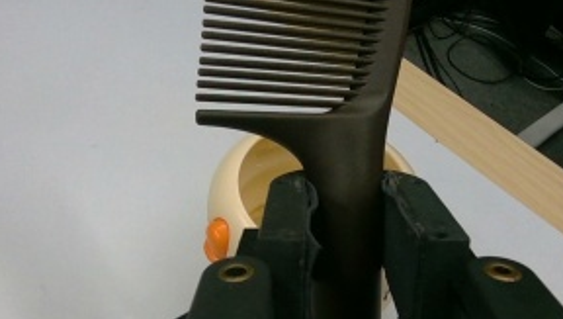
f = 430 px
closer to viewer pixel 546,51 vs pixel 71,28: pixel 71,28
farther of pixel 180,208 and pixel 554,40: pixel 554,40
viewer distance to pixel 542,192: 35.6 centimetres
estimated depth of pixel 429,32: 167.3 centimetres
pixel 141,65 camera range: 38.9 centimetres
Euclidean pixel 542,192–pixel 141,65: 37.1 centimetres
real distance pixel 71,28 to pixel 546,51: 177.8 centimetres
